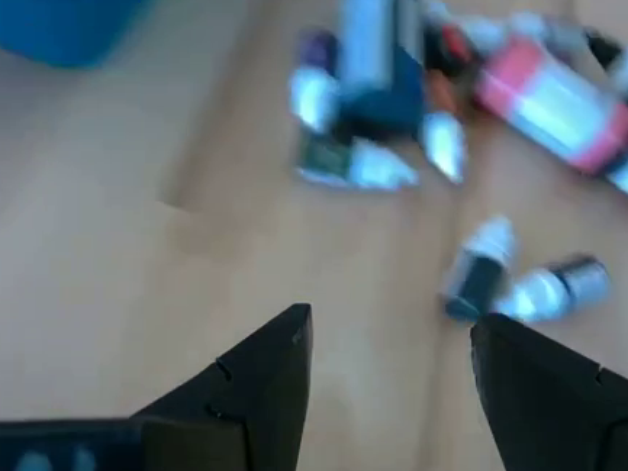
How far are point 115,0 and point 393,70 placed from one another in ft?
0.386

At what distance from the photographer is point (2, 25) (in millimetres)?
172

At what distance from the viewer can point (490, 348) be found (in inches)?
3.58

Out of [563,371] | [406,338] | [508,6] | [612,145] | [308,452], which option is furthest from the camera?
[508,6]

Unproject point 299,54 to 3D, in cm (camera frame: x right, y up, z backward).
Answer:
(-0.6, 8.5, -22.2)

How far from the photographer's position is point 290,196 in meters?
0.194

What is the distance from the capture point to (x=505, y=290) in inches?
7.54

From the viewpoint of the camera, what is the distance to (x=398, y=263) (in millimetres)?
190

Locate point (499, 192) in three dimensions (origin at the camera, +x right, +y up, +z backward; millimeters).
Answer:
(86, 20, -212)

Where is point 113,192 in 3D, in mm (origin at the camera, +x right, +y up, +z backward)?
(-74, 16, -182)

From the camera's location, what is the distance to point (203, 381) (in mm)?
69

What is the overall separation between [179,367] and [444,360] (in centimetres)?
9.7

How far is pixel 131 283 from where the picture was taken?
170 mm

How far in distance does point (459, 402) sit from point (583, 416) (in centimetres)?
11.8

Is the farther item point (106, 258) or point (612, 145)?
point (612, 145)

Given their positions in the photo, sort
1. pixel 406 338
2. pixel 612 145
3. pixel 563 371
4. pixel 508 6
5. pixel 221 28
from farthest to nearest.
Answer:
pixel 508 6
pixel 221 28
pixel 612 145
pixel 406 338
pixel 563 371

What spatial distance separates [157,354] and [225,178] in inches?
2.82

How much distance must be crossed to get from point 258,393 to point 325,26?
0.686ft

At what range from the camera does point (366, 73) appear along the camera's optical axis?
18.5 cm

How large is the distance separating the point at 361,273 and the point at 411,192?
45 mm

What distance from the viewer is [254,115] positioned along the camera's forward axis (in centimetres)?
20.6

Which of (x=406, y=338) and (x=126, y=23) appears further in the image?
(x=126, y=23)
